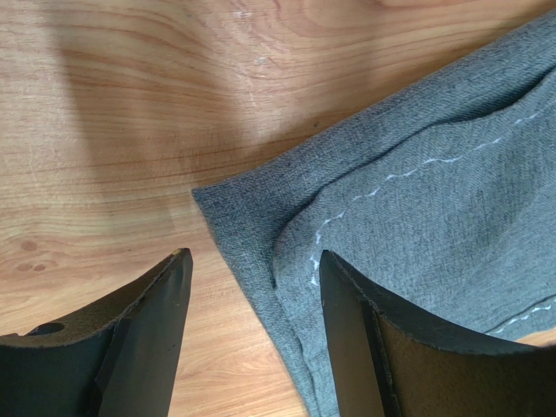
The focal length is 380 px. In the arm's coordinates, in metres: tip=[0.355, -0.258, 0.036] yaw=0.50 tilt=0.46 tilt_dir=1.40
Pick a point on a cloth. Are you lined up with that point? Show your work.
Cloth: at (453, 187)
Where the gripper would land: (245, 239)
Error right in the image ≈ 0.110 m
Error up in the image ≈ 0.009 m
Image right, in the arm's axes = (cos(yaw), sin(yaw)) = (cos(0.50), sin(0.50)) = (0.878, 0.479)
Image up, in the arm's axes = (-sin(yaw), cos(yaw)) = (-0.479, 0.878)
Move = error right × image right + error up × image up = 0.110 × (0.878, 0.479) + 0.009 × (-0.479, 0.878) = (0.092, 0.061) m
Goal = tip + move = (0.355, -0.258) + (0.092, 0.061) = (0.447, -0.197) m
Distance to move = √(0.092² + 0.061²) = 0.110 m
Lined up (within 0.02 m)? 0.110 ≥ 0.02, so no
